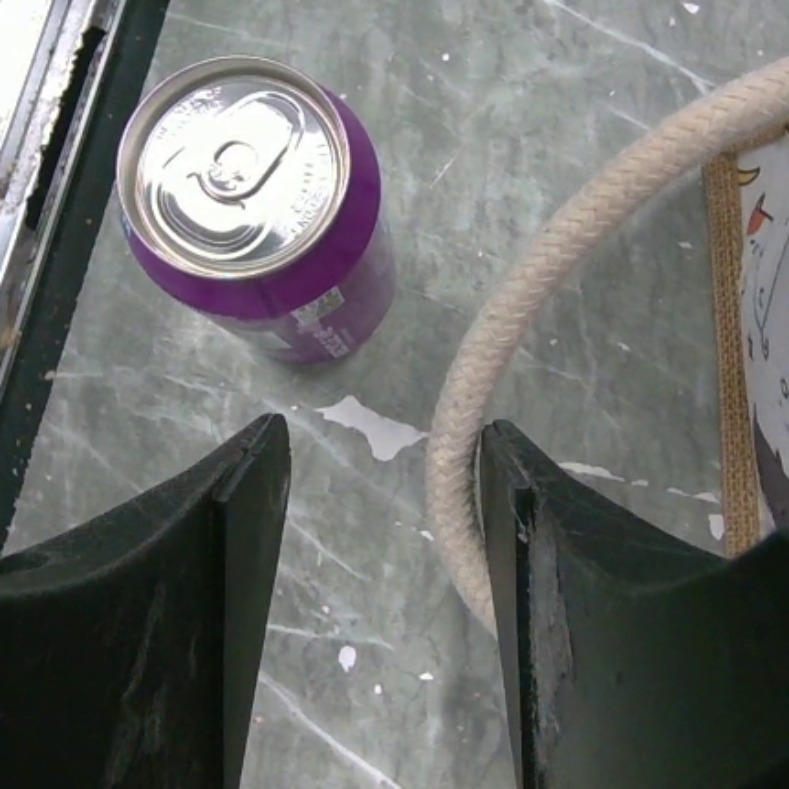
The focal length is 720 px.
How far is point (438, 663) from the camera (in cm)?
25.5
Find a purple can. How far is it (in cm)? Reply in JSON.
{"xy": [248, 174], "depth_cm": 16.4}
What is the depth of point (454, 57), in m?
0.290
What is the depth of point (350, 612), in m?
0.258
